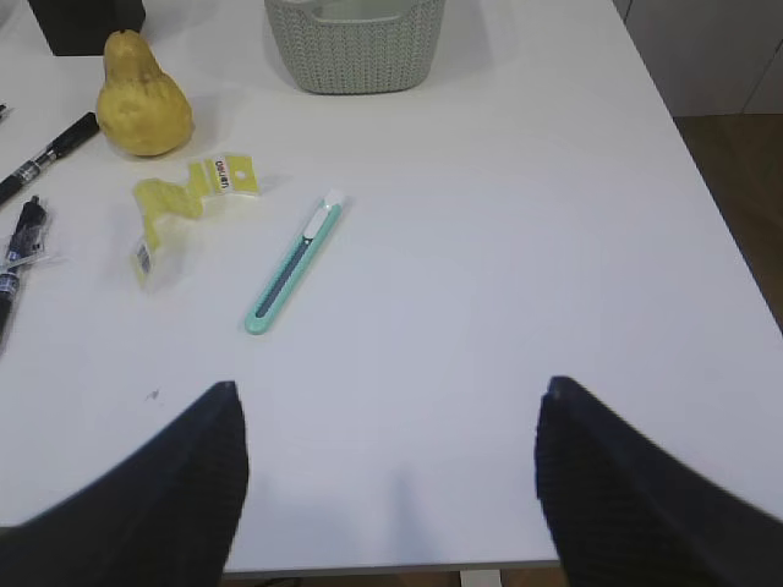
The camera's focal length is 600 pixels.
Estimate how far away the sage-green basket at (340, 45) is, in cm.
49.2
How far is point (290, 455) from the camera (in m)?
0.333
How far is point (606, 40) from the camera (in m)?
0.577
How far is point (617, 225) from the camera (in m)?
0.436
